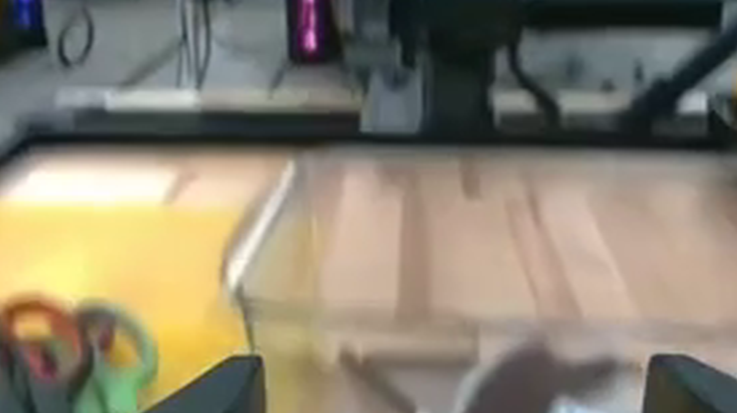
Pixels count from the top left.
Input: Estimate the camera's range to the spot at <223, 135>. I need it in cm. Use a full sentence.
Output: In camera coordinates, the spot at <223, 135> has a depth of 73.6 cm.
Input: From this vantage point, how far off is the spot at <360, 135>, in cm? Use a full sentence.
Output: Relative to the camera, the spot at <360, 135> sits at a depth of 72.4 cm.
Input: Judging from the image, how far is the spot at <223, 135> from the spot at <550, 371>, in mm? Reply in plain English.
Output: Straight-line distance, the spot at <223, 135> to the spot at <550, 371>: 494 mm.
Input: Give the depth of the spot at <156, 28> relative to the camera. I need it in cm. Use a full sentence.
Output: The camera sees the spot at <156, 28> at a depth of 508.9 cm.
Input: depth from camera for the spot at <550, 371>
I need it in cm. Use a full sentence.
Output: Along the camera's viewing axis, the spot at <550, 371> is 29.1 cm out.
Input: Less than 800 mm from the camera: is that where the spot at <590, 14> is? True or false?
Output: false
